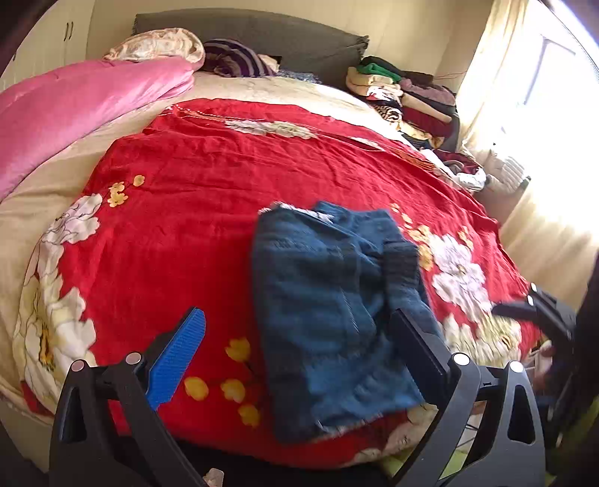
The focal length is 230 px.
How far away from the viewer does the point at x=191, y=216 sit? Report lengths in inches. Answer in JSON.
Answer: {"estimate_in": 9.0}
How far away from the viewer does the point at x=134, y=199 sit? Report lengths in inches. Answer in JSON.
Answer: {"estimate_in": 8.9}
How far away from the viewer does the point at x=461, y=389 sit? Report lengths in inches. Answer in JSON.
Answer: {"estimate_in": 1.8}
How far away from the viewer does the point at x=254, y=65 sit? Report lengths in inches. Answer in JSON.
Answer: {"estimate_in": 44.5}
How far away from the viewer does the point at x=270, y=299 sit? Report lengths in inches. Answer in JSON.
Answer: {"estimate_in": 6.0}
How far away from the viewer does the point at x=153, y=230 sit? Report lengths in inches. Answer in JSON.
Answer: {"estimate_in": 7.9}
